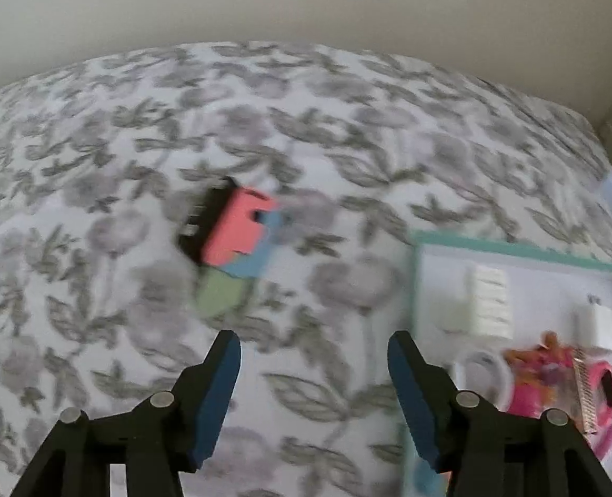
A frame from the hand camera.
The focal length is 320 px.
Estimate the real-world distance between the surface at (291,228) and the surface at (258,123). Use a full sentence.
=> The surface at (291,228) and the surface at (258,123) sit about 13.3 centimetres from each other.
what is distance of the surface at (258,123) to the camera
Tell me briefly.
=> The surface at (258,123) is at a depth of 31.8 centimetres.
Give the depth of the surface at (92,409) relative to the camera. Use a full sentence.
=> In camera coordinates, the surface at (92,409) has a depth of 18.7 centimetres.
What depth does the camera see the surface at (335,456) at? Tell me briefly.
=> The surface at (335,456) sits 18.5 centimetres from the camera.
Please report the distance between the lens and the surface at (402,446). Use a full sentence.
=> From the viewpoint of this photo, the surface at (402,446) is 18.7 centimetres away.
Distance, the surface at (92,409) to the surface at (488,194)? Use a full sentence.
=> The distance separating the surface at (92,409) and the surface at (488,194) is roughly 40.5 centimetres.
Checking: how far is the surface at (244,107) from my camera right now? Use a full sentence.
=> Measured from the camera, the surface at (244,107) is 33.1 centimetres away.
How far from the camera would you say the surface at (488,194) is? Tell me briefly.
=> The scene depth at the surface at (488,194) is 28.7 centimetres.
